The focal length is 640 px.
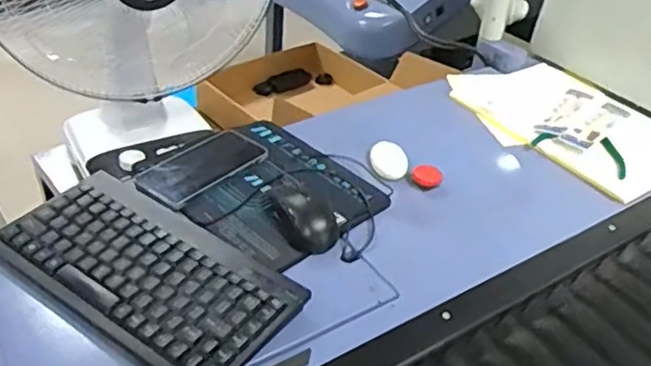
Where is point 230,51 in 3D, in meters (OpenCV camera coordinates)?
(-0.173, -0.240, 1.159)

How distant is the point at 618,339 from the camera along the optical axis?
24.89 inches

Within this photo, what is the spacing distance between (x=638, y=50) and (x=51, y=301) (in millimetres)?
972

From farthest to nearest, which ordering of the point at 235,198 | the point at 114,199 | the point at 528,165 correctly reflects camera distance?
the point at 528,165 > the point at 235,198 > the point at 114,199

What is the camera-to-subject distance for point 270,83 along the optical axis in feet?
5.219

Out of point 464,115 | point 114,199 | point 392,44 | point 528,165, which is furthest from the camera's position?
point 392,44

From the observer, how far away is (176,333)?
54.7 cm

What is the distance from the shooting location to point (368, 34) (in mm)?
1764

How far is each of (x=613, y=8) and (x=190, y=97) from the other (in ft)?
2.836

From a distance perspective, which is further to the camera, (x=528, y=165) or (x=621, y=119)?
(x=621, y=119)

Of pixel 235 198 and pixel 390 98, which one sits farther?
pixel 390 98

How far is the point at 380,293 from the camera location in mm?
644

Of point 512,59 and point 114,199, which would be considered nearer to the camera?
point 114,199

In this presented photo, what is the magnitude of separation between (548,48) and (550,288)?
0.623 meters

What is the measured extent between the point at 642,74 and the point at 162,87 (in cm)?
82.7

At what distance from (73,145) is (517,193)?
2.898ft

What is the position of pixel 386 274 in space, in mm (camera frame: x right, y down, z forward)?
(64, 96, 668)

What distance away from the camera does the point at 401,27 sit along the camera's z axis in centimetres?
170.4

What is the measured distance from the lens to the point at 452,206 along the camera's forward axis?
80.1 centimetres

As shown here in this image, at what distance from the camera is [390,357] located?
58.0 cm

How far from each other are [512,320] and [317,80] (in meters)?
1.084

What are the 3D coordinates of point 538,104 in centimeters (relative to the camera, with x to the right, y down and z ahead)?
(33.0, -12.2, 98.2)

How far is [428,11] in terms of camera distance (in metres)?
1.736
